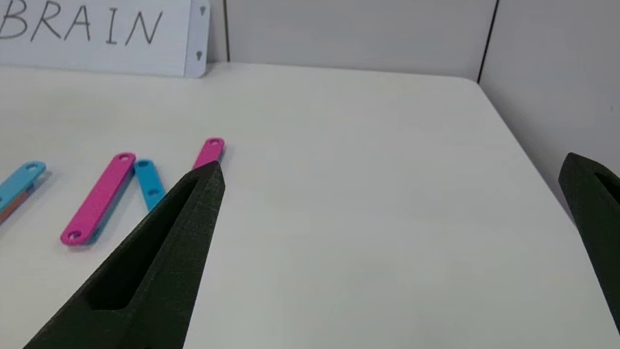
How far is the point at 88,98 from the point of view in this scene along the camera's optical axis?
1.927ft

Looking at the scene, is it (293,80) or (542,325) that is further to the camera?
(293,80)

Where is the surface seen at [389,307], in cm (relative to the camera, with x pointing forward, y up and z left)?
(31.2, -9.5, -5.7)

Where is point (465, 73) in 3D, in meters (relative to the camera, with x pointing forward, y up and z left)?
(0.715, 0.166, -0.255)

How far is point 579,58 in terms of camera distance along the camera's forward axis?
460 mm

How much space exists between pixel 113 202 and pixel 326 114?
27.6cm

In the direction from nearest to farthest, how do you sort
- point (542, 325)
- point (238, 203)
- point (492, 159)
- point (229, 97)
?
point (542, 325) < point (238, 203) < point (492, 159) < point (229, 97)

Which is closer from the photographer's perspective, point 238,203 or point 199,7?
point 238,203

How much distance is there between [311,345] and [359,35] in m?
0.521

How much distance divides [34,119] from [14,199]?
0.565ft

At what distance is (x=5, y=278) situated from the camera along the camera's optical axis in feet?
1.087

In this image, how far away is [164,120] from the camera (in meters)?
0.547

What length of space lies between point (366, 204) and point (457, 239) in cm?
9.0

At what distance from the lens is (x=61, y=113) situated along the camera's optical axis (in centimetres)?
54.9

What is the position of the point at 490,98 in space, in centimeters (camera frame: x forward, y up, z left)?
(68.2, 12.0, -28.4)

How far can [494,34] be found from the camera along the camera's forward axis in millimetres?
667

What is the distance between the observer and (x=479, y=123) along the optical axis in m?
0.574

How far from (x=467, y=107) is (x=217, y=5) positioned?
389mm

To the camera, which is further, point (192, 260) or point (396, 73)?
point (396, 73)

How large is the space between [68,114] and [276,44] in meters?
0.303

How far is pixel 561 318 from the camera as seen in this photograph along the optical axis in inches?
11.99

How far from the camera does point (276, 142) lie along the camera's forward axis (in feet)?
1.672

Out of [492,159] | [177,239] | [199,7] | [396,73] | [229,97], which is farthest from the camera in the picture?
[396,73]
